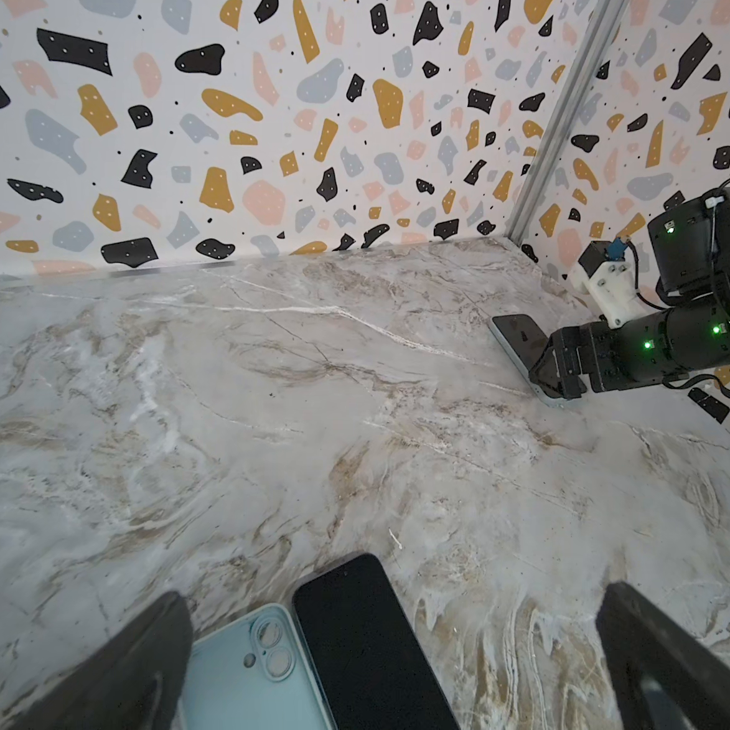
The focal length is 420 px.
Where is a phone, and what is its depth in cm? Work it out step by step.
Pixel: (378, 684)
Opposite edges: (319, 685), (416, 638)
Apparent span = √((416 − 319)² + (685 − 638)²) = 108 px
Real span ≈ 7.1 cm
Depth = focal length × real span / apparent span = 420 × 7.1 / 108 = 27.6 cm
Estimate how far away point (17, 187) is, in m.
0.425
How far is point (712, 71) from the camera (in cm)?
55.6
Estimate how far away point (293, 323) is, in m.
0.502
